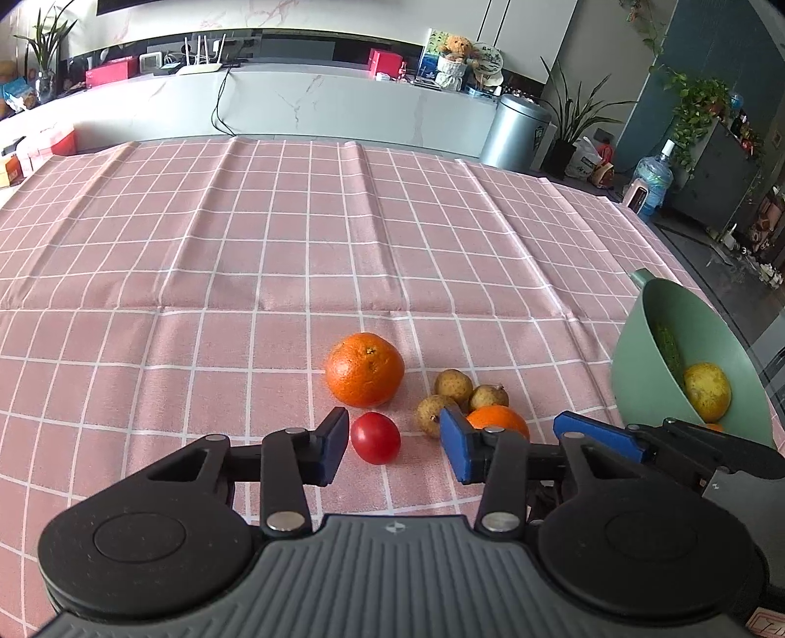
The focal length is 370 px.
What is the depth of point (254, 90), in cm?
124.2
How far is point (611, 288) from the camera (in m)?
0.396
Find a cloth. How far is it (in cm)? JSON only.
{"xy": [181, 286], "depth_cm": 24.9}
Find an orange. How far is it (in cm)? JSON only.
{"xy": [363, 366], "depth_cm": 20.3}
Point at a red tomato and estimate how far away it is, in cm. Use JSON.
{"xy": [374, 435], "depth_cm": 19.1}
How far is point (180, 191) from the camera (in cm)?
33.6
